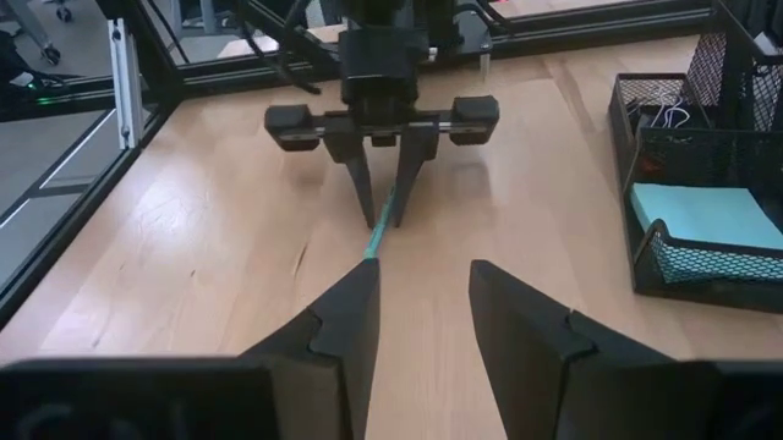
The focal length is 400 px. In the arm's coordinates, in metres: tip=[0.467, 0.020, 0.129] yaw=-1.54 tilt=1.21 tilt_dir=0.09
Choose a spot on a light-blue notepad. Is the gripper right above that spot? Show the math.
Light-blue notepad: pixel (704, 214)
Going straight down, the gripper lands: below the image
Offset right in the image ≈ 0.178 m
Offset up in the image ≈ 0.122 m
Image right, in the arm's axes = (cos(yaw), sin(yaw)) = (cos(-1.54), sin(-1.54)) = (0.031, -1.000)
Image up, in the arm's axes = (-sin(yaw), cos(yaw)) = (1.000, 0.031)
Move = offset right × image right + offset up × image up = 0.178 × (0.031, -1.000) + 0.122 × (1.000, 0.031) = (0.128, -0.174) m
Goal = tip + move = (0.467, 0.020) + (0.128, -0.174) = (0.595, -0.154) m
Distance to move = √(0.128² + (-0.174)²) = 0.216 m
Lined up (within 0.02 m)? 0.216 ≥ 0.02, so no
